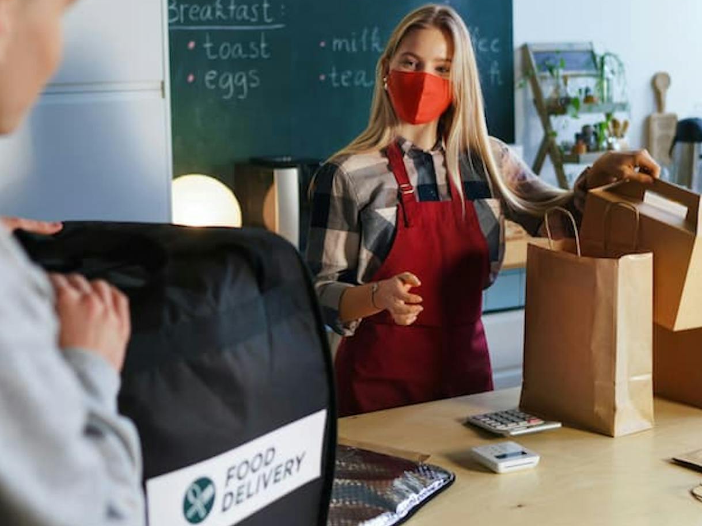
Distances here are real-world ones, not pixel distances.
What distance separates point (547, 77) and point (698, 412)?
98.6 inches

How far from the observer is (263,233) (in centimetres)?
116

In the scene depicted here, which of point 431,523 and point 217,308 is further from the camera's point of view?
point 431,523

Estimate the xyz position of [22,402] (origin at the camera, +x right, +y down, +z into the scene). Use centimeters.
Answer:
(-19, 8, 66)

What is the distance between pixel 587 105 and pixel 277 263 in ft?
10.8

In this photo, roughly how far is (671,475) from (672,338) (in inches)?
15.0

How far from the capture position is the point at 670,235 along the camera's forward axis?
5.67 ft

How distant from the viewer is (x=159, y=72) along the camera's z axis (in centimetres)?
311

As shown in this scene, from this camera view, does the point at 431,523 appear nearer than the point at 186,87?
Yes

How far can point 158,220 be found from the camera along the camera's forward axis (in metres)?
3.25

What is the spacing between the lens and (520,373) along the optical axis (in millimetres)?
3664

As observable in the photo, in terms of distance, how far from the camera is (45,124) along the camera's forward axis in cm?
300

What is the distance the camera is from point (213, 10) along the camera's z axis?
355 centimetres

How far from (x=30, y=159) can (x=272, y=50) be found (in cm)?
99

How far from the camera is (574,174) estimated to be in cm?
424

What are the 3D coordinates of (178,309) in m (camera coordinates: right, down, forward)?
(-0.15, 0.04, 1.00)

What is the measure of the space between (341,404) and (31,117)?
125 centimetres

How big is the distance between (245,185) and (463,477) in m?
2.16

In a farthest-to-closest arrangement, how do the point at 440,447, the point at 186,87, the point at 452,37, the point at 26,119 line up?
the point at 186,87 > the point at 26,119 > the point at 452,37 > the point at 440,447

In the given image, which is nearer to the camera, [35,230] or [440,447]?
[35,230]

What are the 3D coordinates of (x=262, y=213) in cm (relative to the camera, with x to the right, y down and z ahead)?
(-27, -15, 353)

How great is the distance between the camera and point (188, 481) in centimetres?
100

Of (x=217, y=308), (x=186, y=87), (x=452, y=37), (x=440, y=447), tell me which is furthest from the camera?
(x=186, y=87)
